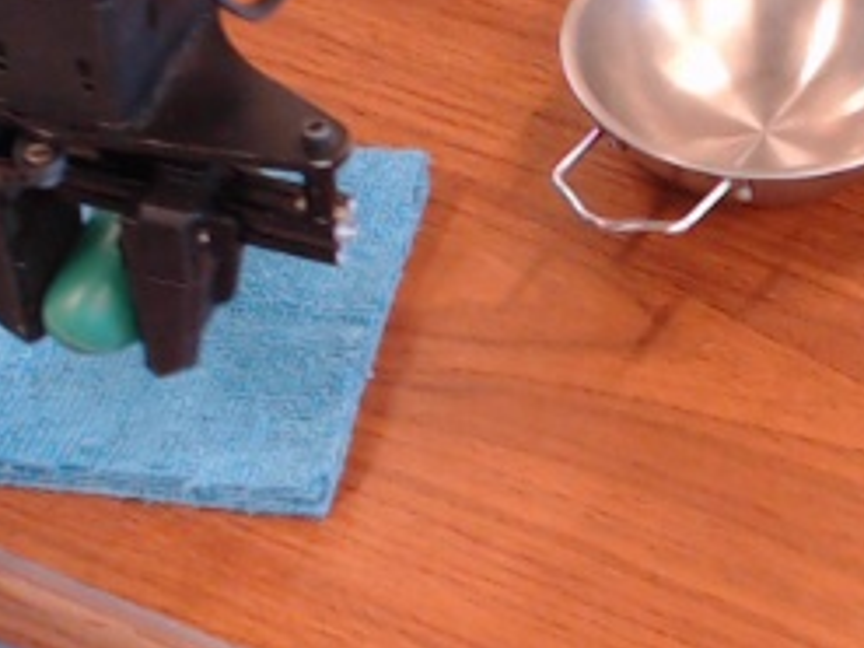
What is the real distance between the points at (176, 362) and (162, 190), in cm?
4.5
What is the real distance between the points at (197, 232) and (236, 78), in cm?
3.0
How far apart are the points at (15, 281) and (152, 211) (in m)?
0.045
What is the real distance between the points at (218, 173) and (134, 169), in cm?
2.0
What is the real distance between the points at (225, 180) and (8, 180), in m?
0.043
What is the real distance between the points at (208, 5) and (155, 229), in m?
0.046
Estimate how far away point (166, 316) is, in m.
0.417
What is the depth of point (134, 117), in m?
0.387
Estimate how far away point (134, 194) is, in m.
0.406
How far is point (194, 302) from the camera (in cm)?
41.1
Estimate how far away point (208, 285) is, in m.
0.409
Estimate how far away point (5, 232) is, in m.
0.412
